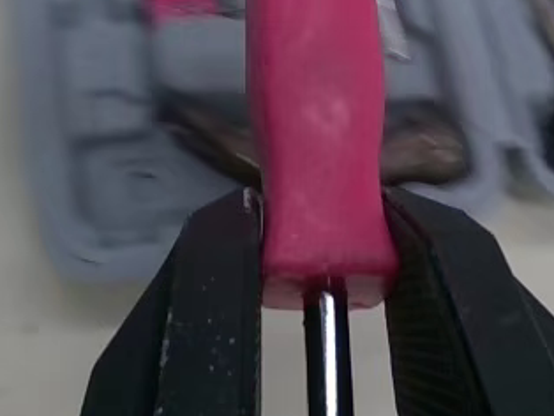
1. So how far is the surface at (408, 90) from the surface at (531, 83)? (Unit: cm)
3.8 centimeters
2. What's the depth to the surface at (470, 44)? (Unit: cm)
18.9 centimeters
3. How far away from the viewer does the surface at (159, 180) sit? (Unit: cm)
16.8 centimeters
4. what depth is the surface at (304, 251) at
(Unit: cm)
8.7 centimeters
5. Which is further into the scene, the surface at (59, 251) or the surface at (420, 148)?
the surface at (420, 148)
